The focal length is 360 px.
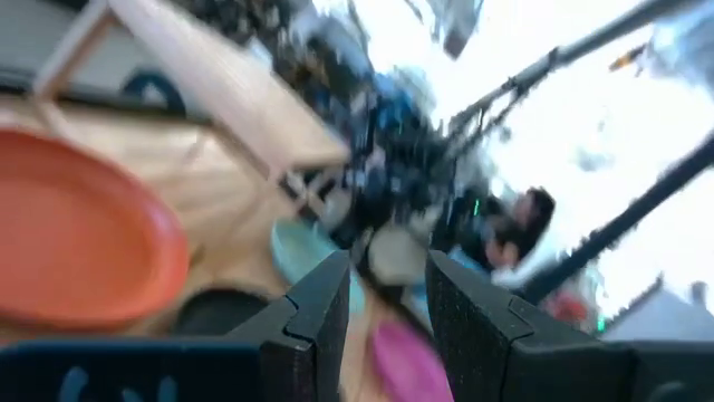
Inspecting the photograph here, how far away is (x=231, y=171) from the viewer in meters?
0.680

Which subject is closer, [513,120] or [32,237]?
[32,237]

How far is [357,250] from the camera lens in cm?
79.0

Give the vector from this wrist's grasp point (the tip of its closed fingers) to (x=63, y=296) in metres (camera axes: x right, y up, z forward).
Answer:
(-0.215, -0.045, 0.138)

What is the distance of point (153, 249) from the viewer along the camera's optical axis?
1.131 ft

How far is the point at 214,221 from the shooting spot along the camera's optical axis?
1.645ft

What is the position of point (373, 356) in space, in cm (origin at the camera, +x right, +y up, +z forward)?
(2.2, -23.7, 56.0)

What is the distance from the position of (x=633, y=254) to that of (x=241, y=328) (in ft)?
11.440

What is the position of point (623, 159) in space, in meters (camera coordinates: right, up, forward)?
(2.376, 0.406, 3.220)

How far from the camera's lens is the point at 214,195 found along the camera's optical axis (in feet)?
1.827

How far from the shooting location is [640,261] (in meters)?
2.700

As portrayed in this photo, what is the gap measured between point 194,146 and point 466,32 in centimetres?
443.3

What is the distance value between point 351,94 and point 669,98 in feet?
11.086

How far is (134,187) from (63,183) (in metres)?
0.059

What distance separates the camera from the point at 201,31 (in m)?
0.482

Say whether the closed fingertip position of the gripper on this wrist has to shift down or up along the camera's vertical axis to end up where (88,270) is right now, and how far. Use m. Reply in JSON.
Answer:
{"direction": "down", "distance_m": 0.034}

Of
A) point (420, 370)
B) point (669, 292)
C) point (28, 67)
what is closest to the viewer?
point (420, 370)

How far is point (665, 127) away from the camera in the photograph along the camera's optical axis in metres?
3.060

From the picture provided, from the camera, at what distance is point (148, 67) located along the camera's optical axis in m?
0.612

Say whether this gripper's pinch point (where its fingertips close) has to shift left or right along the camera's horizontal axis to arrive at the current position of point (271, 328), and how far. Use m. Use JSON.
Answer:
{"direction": "left", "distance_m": 0.025}

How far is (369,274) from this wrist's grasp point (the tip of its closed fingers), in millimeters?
699

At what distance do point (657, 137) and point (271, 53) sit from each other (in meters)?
4.705

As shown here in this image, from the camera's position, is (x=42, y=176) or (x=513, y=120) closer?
(x=42, y=176)

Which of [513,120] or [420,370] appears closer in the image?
[420,370]

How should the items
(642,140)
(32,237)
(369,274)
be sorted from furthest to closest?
(642,140)
(369,274)
(32,237)

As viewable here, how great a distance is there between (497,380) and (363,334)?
55.6 centimetres

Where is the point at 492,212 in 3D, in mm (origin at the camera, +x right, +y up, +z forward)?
(820, -52, 2220)
